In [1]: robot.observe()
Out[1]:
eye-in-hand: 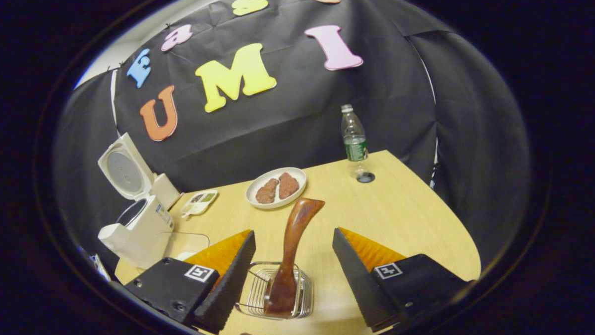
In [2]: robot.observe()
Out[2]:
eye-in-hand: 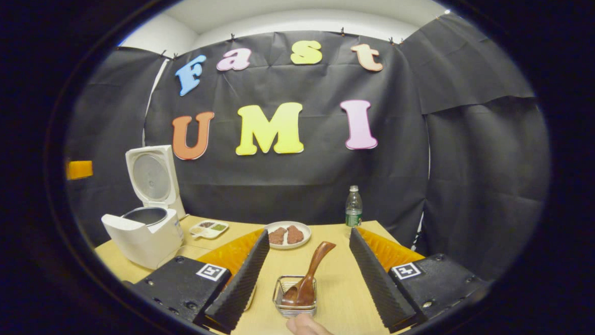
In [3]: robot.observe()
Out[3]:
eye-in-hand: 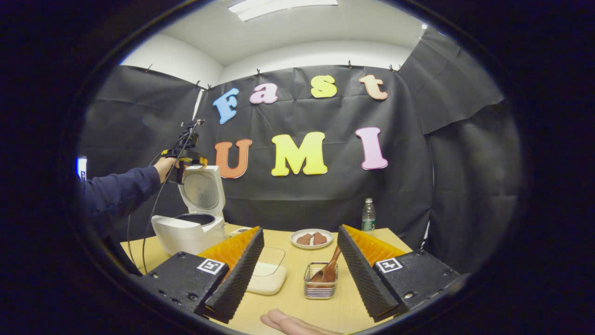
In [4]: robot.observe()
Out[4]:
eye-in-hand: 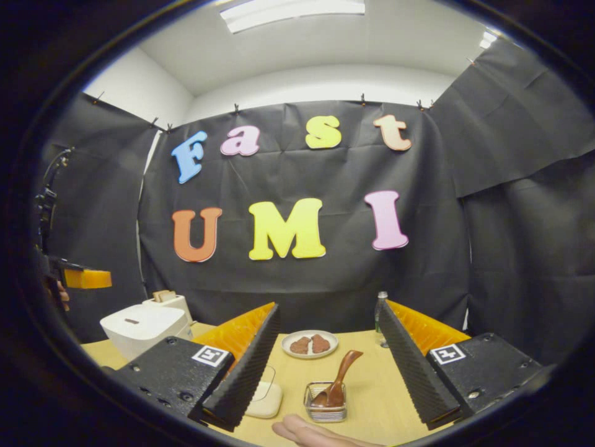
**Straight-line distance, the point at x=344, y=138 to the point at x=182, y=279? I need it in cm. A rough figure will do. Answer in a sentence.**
Taking depth into account, the point at x=344, y=138 and the point at x=182, y=279 are 127 cm apart.

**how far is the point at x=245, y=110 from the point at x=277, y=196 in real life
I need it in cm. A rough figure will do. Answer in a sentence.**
In the real scene, the point at x=277, y=196 and the point at x=245, y=110 are separated by 80 cm, point to point.

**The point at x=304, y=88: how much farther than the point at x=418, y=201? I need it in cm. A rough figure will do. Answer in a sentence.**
The offset in depth of the point at x=304, y=88 relative to the point at x=418, y=201 is 37 cm.

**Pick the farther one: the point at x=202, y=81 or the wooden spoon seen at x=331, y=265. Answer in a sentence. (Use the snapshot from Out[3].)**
Of the point at x=202, y=81 and the wooden spoon seen at x=331, y=265, the more distant from the viewpoint is the point at x=202, y=81.

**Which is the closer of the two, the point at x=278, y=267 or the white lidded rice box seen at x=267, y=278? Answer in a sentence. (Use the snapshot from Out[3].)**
Between the point at x=278, y=267 and the white lidded rice box seen at x=267, y=278, the lens is nearest to the white lidded rice box seen at x=267, y=278.

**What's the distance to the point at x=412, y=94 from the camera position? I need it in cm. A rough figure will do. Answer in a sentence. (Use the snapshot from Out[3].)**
The range from the camera to the point at x=412, y=94 is 77 cm.

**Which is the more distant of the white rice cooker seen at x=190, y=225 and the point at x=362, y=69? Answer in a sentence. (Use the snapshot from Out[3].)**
When the white rice cooker seen at x=190, y=225 and the point at x=362, y=69 are compared by camera distance, the farther is the point at x=362, y=69.

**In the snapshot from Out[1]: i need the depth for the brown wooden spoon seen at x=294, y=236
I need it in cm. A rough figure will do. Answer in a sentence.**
The camera is separated from the brown wooden spoon seen at x=294, y=236 by 15 cm.

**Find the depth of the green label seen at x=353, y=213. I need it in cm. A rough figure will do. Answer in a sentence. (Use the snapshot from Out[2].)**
From where the picture was taken, the green label seen at x=353, y=213 is about 55 cm away.

